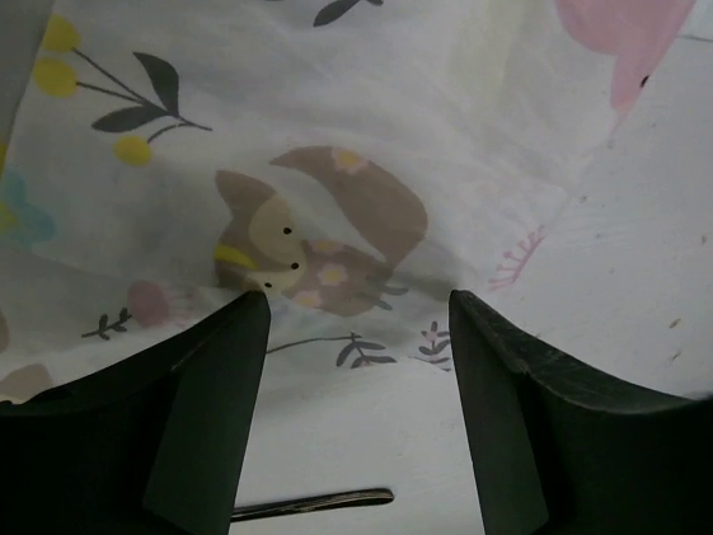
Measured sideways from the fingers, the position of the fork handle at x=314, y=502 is 2 centimetres to the left.
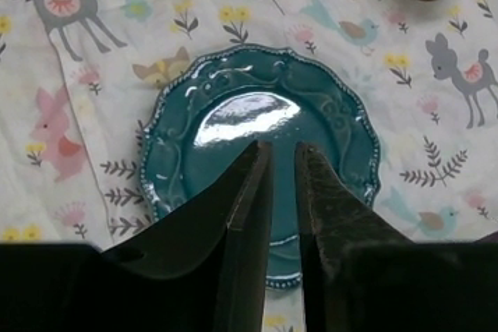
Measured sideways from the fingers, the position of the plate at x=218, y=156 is 6 centimetres to the left.
